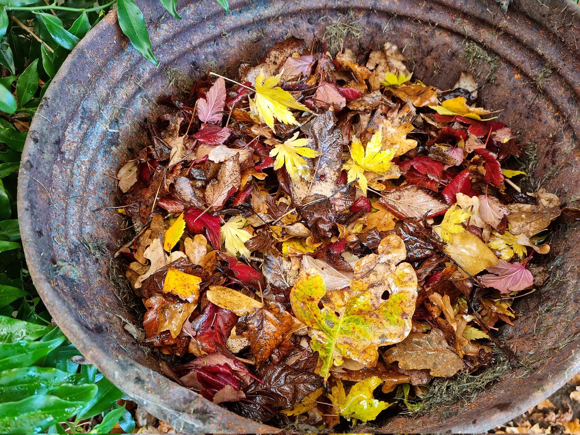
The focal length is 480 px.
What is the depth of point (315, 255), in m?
0.488
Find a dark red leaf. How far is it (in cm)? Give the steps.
Position in the image: (211, 327)
Endpoints: (193, 340), (233, 312)
Size in the image = sqrt((233 - 193)^2 + (340 - 312)^2) = 49 px
True size: about 4.7 cm
Depth = focal length * true size / size in the image = 480 * 4.7 / 49 = 46.0 cm
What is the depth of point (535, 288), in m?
0.499
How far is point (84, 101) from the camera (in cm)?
45.3
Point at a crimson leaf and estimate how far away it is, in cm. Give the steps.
Position in the image: (508, 277)
Endpoints: (481, 276), (533, 278)
Size in the image = sqrt((533 - 481)^2 + (278 - 276)^2) = 52 px
True size: about 5.3 cm
Depth = focal length * true size / size in the image = 480 * 5.3 / 52 = 48.9 cm
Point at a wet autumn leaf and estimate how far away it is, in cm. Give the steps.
Position in the image: (358, 307)
Endpoints: (311, 342), (412, 267)
Size in the image = sqrt((412 - 311)^2 + (342 - 267)^2) = 126 px
True size: about 11.6 cm
Depth = focal length * true size / size in the image = 480 * 11.6 / 126 = 44.2 cm
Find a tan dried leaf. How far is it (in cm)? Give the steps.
Position in the image: (426, 354)
Endpoints: (388, 349), (462, 360)
Size in the image = sqrt((462 - 388)^2 + (360 - 349)^2) = 75 px
True size: about 7.1 cm
Depth = focal length * true size / size in the image = 480 * 7.1 / 75 = 45.4 cm
